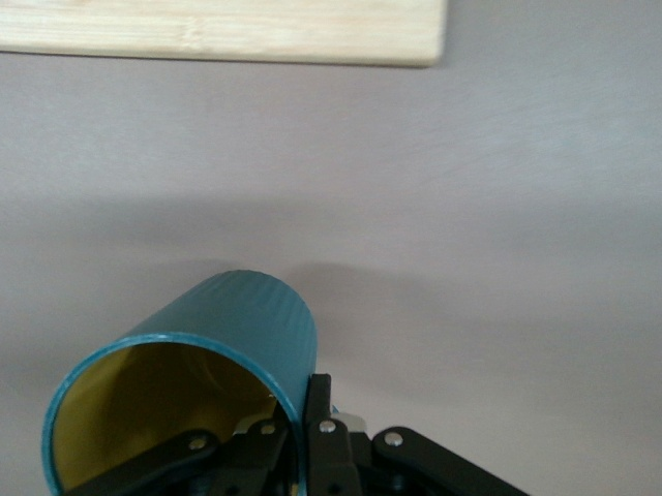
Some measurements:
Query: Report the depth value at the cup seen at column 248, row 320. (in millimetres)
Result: 156mm
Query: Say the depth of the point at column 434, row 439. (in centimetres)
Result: 27.9cm
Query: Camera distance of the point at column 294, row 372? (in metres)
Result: 0.146m
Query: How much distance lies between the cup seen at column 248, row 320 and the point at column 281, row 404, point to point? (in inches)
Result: 1.6in
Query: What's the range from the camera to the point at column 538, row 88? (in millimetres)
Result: 235mm
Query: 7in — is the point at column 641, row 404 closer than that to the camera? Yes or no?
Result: No
